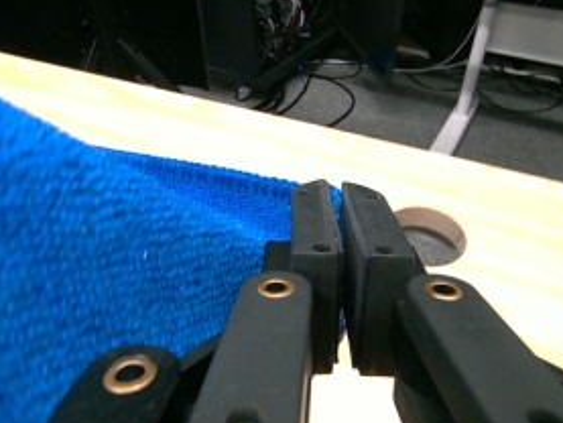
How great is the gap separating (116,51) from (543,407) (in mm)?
1552

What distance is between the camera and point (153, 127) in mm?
366

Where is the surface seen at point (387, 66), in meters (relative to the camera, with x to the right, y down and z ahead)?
(0.346, -0.475, 1.423)

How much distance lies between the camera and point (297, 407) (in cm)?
4.9

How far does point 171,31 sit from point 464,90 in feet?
3.143

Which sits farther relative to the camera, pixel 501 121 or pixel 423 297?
pixel 501 121

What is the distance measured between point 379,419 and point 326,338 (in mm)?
125

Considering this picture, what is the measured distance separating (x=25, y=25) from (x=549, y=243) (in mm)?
1504

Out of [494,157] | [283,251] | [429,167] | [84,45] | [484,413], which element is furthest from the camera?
[84,45]

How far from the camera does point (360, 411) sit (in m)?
0.187

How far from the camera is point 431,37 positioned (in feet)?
5.760

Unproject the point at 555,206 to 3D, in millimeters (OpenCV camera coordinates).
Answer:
(174, -3, 272)

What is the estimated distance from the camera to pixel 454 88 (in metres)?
1.649

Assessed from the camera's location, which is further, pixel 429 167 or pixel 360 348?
pixel 429 167

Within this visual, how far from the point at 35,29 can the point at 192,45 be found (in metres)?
0.457

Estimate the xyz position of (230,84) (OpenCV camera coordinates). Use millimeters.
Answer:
(-179, -452, 1571)

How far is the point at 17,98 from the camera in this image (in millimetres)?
417

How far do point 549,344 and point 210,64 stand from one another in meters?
1.492

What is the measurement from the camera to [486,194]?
0.283 meters

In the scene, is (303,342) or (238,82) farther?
(238,82)

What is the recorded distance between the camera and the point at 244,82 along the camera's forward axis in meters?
1.546

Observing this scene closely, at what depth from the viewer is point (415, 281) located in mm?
72

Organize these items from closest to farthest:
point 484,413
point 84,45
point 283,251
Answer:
point 484,413
point 283,251
point 84,45
